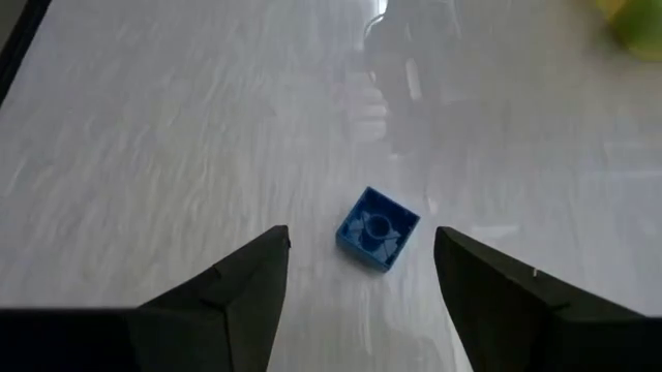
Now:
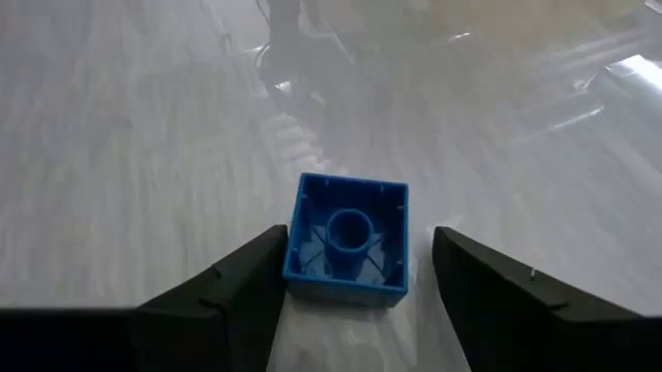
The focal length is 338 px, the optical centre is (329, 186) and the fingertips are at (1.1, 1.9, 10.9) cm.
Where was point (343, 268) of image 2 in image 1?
[368, 243]
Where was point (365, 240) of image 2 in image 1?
[384, 235]
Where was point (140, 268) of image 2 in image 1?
[265, 205]
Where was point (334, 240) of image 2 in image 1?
[368, 227]
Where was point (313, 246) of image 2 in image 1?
[359, 223]
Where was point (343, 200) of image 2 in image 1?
[383, 209]
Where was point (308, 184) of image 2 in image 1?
[368, 193]
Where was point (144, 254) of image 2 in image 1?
[268, 198]
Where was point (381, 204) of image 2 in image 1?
[402, 220]
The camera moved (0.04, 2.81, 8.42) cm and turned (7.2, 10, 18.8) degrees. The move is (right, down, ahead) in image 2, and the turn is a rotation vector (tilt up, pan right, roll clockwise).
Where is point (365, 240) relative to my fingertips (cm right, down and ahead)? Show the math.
In image 1: (384, 235)
Lens distortion: small
Corrected for the turn = (384, 235) rotated by (-7.2, -10, -18.8) degrees = (346, 266)
Shift in y = 266 − 240 = 26 px
Pixels from centre = 266 − 186 = 80 px
Depth = (focal length × move down − pixels from centre × move ahead) ÷ shift = (338 × 2.81 − 80 × 8.42) ÷ 26 = (949.78 − 673.6) ÷ 26 = 276.18 ÷ 26 = 10.6 cm
Right of the camera = (x − centre x) × depth ÷ focal length = (365 − 329) × 10.6 ÷ 338 = 1.1 cm
Down from the camera = (y − centre y) × depth ÷ focal length = (240 − 186) × 10.6 ÷ 338 = 1.7 cm
From the fingertips = (right, down, depth) − fingertips = (1.1, 1.7, 10.6) − (1.1, 1.9, 10.9) = (0.0, -0.2, -0.3) cm
Between the fingers? yes
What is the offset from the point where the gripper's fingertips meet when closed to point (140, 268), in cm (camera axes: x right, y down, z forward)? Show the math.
In image 1: (265, 205)
Lens distortion: small
Corrected for the turn = (265, 205) rotated by (-7.2, -10, -18.8) degrees = (218, 281)
Shift in x = 218 − 140 = 78 px
Pixels from centre = 218 − 329 = -111 px
Depth = (focal length × move right − pixels from centre × move ahead) ÷ shift = (338 × 0.04 − (-111) × 8.42) ÷ 78 = (13.52 − (-934.62)) ÷ 78 = 948.14 ÷ 78 = 12.2 cm
Right of the camera = (x − centre x) × depth ÷ focal length = (140 − 329) × 12.2 ÷ 338 = -6.8 cm
Down from the camera = (y − centre y) × depth ÷ focal length = (268 − 186) × 12.2 ÷ 338 = 3.0 cm
From the fingertips = (right, down, depth) − fingertips = (-6.8, 3.0, 12.2) − (1.1, 1.9, 10.9) = (-7.9, 1.1, 1.3) cm
Between the fingers? no
